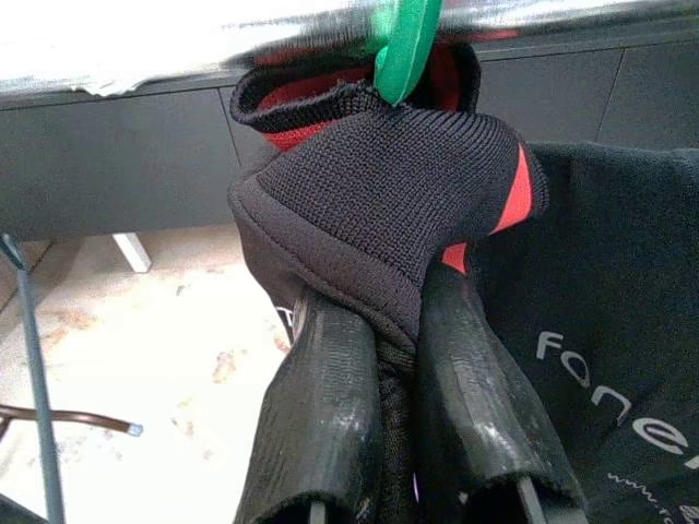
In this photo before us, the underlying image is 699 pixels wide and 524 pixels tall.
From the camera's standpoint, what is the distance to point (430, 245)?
0.244ft

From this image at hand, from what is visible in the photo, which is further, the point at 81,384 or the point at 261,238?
the point at 81,384

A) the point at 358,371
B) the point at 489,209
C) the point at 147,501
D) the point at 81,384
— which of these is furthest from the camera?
the point at 81,384

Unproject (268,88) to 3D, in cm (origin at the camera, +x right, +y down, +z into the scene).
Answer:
(-1.7, -3.4, 8.7)

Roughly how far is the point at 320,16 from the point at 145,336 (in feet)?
3.636

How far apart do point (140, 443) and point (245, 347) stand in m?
0.275

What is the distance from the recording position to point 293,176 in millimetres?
74

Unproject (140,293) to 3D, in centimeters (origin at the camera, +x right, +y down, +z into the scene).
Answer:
(-55.6, 8.2, 114.8)

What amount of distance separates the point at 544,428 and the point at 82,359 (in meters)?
1.171

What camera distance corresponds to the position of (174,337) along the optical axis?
40.67 inches

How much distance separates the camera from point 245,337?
102.0 centimetres

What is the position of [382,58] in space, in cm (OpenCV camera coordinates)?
(0.5, -3.3, 7.1)

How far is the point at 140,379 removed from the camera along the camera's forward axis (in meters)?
0.960

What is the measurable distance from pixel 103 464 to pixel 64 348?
34.0cm

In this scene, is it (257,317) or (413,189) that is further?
(257,317)

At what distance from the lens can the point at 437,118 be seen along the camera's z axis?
0.075 m

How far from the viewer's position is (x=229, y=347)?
1004mm

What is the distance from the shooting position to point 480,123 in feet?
0.261

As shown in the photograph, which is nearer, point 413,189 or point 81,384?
point 413,189

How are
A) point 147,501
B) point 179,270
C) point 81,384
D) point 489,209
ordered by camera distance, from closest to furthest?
point 489,209 → point 147,501 → point 81,384 → point 179,270

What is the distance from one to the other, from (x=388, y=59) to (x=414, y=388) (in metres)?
0.052

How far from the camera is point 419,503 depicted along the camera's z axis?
6.4 centimetres
